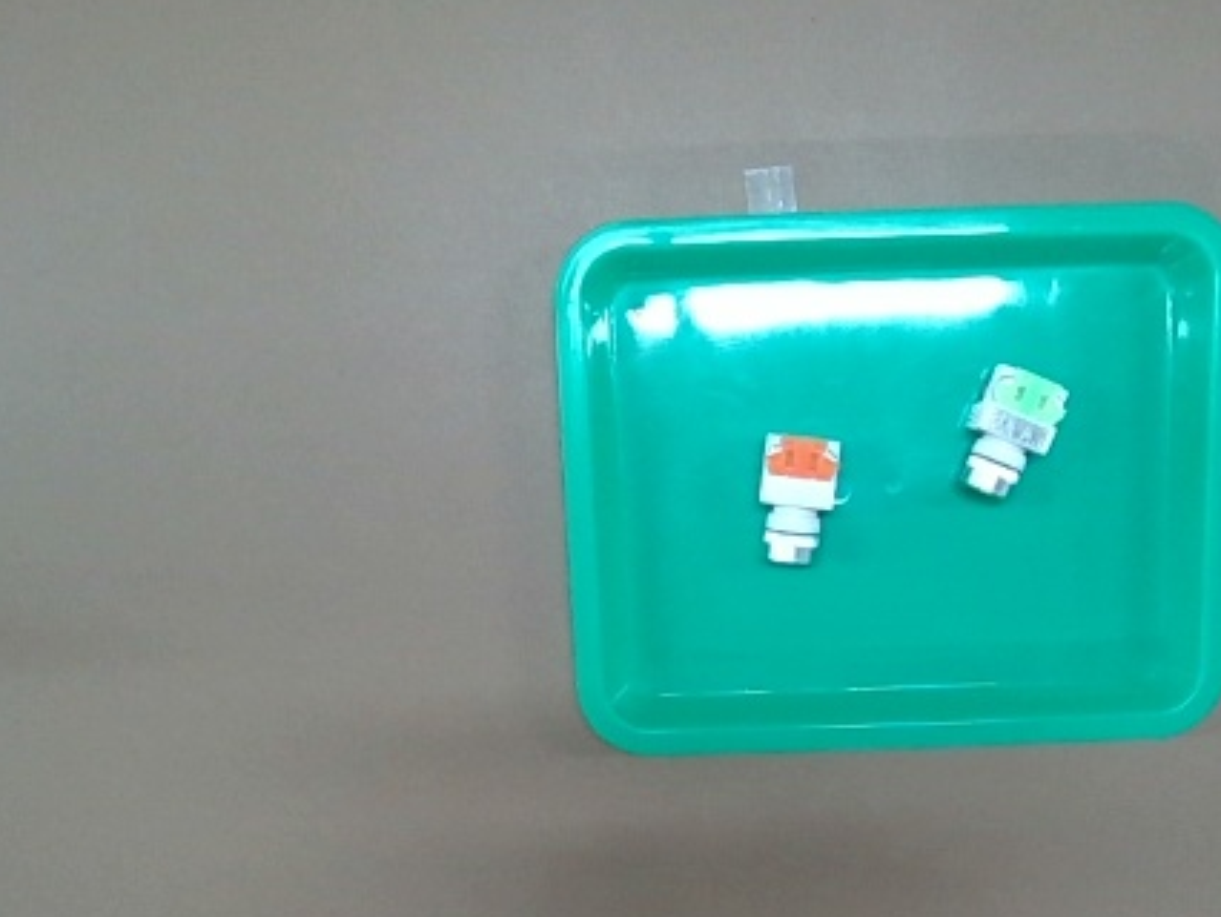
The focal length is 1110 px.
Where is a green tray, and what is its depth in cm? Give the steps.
Pixel: (1053, 611)
Endpoints: (895, 214), (913, 746)
Size in pixels = √((913 − 895)² + (746 − 214)²) = 532 px
Physical size ≈ 26.5 cm
Distance from the camera = focal length × physical size / size in pixels = 1110 × 26.5 / 532 = 55.3 cm
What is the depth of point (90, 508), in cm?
58.3
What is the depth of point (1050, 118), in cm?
55.1
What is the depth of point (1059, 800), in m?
0.606
